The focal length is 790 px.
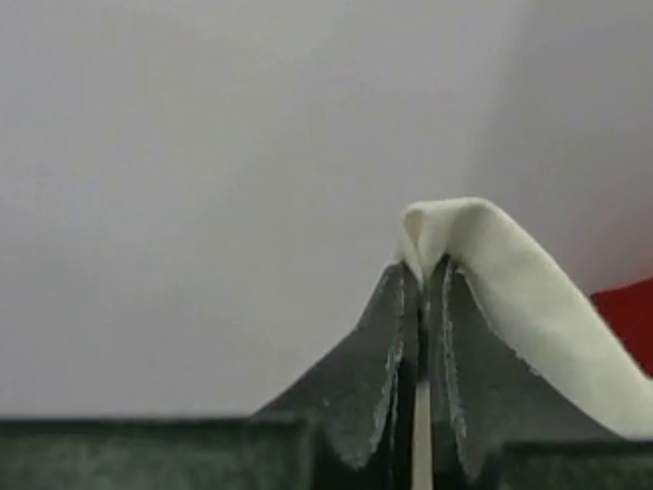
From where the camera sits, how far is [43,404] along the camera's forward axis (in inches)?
30.62

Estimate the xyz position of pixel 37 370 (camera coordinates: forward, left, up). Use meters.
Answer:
(0.767, 0.261, -0.113)

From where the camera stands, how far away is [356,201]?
85.9 cm

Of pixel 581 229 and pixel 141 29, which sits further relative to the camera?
pixel 581 229

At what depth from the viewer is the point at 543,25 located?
90.1 cm

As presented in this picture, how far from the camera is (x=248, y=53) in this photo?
758 millimetres

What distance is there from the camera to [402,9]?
815 mm

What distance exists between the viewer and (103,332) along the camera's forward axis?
781 millimetres

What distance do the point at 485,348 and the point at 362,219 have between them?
771 mm

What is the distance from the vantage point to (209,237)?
79.9 cm

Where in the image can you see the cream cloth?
(523,298)

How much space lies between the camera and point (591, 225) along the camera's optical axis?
3.361ft

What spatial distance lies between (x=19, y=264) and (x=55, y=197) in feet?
0.215

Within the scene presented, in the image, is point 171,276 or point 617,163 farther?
point 617,163

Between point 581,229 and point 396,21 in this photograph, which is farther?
point 581,229

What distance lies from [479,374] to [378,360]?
0.042 ft

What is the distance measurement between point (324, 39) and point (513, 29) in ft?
0.795

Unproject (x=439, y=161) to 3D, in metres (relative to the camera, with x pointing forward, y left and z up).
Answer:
(0.890, -0.129, 0.095)
